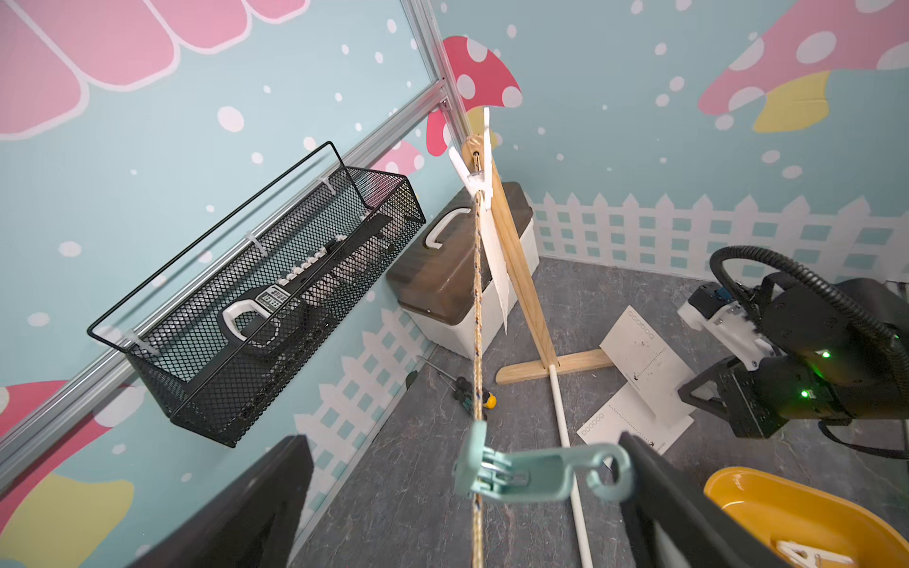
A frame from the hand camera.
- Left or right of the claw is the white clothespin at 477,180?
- right
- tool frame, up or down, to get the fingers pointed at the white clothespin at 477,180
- up
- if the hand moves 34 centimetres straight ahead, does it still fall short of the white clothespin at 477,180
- no
